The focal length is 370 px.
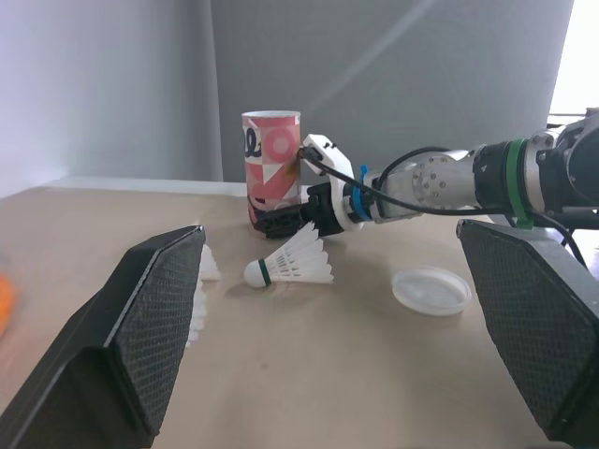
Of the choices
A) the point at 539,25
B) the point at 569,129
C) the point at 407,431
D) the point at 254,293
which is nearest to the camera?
the point at 407,431

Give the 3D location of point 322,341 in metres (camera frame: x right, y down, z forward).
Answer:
(0.017, 0.091, 0.283)

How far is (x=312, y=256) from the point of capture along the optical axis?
334 millimetres

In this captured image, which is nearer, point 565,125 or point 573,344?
point 573,344

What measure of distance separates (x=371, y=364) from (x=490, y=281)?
193 millimetres

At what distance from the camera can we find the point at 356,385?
23.9cm

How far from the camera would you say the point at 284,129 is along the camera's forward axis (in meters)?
0.390

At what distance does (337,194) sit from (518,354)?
31.4 centimetres

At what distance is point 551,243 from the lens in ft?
0.241

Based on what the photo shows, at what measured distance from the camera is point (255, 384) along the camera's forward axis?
0.240 m

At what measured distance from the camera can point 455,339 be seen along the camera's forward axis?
287 millimetres

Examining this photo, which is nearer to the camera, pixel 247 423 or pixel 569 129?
pixel 247 423

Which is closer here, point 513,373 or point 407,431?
point 513,373

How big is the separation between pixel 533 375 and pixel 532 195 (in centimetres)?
25.0

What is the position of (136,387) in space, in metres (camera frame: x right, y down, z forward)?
(-0.028, 0.028, 0.062)

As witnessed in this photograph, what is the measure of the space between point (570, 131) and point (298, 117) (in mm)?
245

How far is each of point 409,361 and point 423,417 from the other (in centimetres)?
4.9

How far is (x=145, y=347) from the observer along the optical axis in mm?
65

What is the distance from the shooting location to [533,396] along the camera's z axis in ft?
0.228

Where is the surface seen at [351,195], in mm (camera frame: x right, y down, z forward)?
(53, -29, 380)

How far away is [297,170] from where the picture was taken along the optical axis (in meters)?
0.417

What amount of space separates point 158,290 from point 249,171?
34.8 centimetres

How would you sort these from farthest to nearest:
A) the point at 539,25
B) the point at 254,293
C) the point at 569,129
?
the point at 539,25 → the point at 254,293 → the point at 569,129
